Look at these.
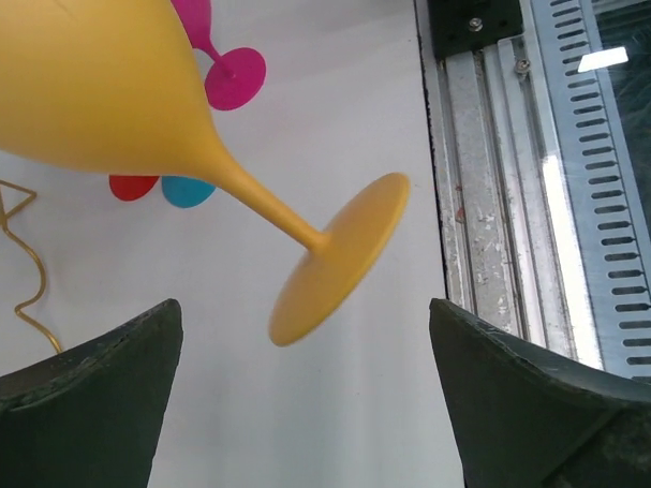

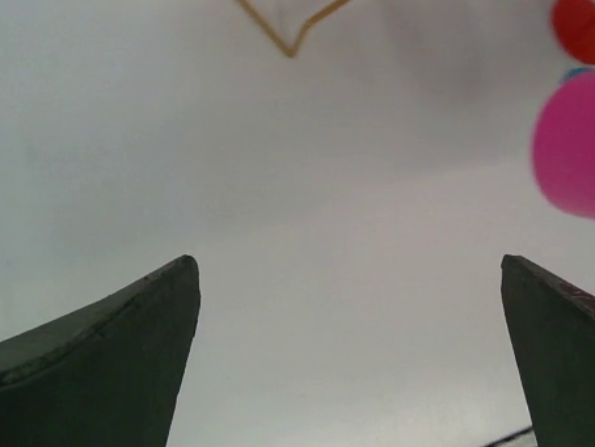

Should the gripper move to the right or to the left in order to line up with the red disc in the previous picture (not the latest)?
Left.
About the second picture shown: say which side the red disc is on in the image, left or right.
Right.
